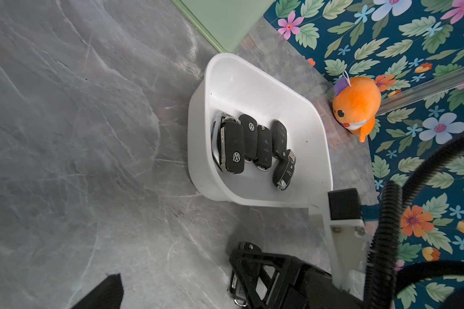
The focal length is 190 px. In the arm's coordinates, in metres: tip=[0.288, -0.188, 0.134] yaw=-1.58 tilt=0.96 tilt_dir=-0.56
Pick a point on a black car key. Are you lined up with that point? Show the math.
Black car key: pixel (263, 160)
Spot straight below the gripper: (144, 262)
Offset right in the picture ≈ 0.152 m
Offset up in the picture ≈ 0.125 m
Picture right, in the arm's axes = (cos(yaw), sin(yaw)) = (cos(-1.58), sin(-1.58)) = (-0.009, -1.000)
Picture up, in the arm's axes = (-sin(yaw), cos(yaw)) = (1.000, -0.009)
Move = offset right × picture right + offset up × picture up = 0.152 × (-0.009, -1.000) + 0.125 × (1.000, -0.009) = (0.124, -0.153) m
New position = tip + move = (0.288, -0.188) + (0.124, -0.153) = (0.412, -0.341) m
Length of the move = √(0.124² + (-0.153)²) = 0.197 m
Lined up (within 0.02 m)? 0.197 ≥ 0.02, so no
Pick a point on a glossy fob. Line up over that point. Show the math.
Glossy fob: pixel (231, 136)
Spot straight below the gripper: (144, 262)
Offset right in the picture ≈ 0.082 m
Offset up in the picture ≈ 0.138 m
Picture right, in the arm's axes = (cos(yaw), sin(yaw)) = (cos(-1.58), sin(-1.58)) = (-0.009, -1.000)
Picture up, in the arm's axes = (-sin(yaw), cos(yaw)) = (1.000, -0.009)
Move = offset right × picture right + offset up × picture up = 0.082 × (-0.009, -1.000) + 0.138 × (1.000, -0.009) = (0.137, -0.083) m
New position = tip + move = (0.288, -0.188) + (0.137, -0.083) = (0.425, -0.271) m
Length of the move = √(0.137² + (-0.083)²) = 0.160 m
Lined up before the move (within 0.02 m)? 0.160 ≥ 0.02, so no
